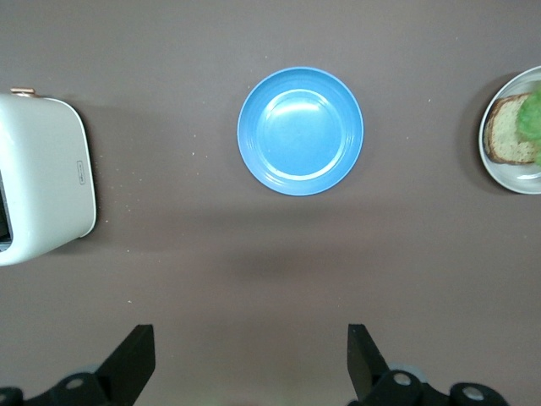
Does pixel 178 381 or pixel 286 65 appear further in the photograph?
pixel 178 381

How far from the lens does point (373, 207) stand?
56.7 cm

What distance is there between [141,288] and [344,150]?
1.455 feet

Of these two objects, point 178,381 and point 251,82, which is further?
point 178,381

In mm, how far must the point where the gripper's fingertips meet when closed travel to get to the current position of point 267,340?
501

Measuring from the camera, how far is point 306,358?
24.90 inches

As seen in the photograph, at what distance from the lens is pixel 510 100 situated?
1.674 ft

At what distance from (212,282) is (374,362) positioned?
0.52m

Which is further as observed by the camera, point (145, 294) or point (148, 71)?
point (145, 294)

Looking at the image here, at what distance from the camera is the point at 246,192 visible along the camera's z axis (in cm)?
56.5

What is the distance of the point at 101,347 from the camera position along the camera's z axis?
25.11 inches

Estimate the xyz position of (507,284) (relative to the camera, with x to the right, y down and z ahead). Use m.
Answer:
(0.427, 0.142, 0.592)

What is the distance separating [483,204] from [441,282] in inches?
6.20

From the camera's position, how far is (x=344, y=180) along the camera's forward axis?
55.7 centimetres

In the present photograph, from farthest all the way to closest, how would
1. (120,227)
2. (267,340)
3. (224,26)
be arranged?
(267,340) → (120,227) → (224,26)

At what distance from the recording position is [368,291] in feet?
1.97

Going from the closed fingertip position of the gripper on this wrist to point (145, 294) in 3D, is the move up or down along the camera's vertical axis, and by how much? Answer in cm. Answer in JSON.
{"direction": "down", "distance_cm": 10.3}

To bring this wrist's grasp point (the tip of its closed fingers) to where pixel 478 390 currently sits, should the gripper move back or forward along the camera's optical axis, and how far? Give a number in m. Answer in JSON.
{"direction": "back", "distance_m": 0.070}

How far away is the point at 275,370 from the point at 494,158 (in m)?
0.55

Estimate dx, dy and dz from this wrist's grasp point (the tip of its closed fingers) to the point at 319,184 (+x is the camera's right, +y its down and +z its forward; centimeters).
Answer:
(8.6, -9.8, 38.1)

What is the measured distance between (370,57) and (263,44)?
0.17 metres

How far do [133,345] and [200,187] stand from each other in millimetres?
451

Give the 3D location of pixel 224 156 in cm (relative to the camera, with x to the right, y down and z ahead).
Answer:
(-8.2, -8.4, 55.3)

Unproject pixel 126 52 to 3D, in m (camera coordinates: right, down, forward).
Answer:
(-0.235, -0.247, 0.520)

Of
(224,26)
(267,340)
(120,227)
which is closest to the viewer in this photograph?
(224,26)

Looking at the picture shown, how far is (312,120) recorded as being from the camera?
53.0 centimetres

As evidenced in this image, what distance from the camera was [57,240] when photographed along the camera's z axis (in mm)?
474
